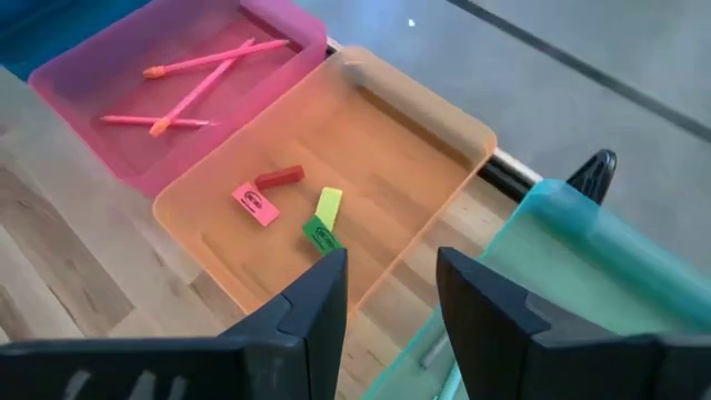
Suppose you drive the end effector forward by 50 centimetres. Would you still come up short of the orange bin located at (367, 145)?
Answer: No
